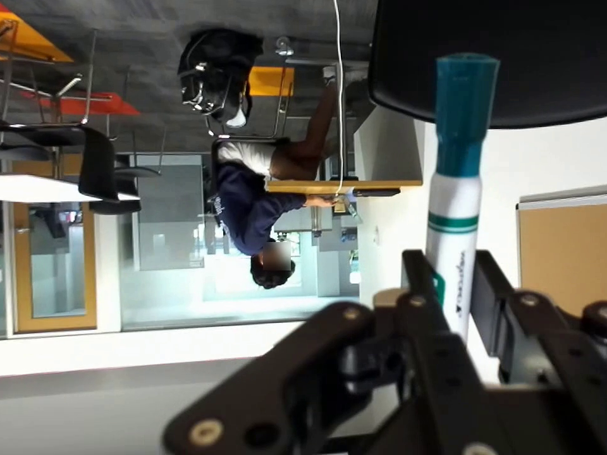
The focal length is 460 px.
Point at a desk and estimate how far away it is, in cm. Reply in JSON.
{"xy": [357, 184], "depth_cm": 226.4}
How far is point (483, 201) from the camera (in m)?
1.572
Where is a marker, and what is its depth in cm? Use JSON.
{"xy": [454, 208], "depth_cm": 14.7}
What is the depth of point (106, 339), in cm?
492.7
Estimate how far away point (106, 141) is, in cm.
243.0
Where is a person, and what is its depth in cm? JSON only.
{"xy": [243, 208], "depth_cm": 261.4}
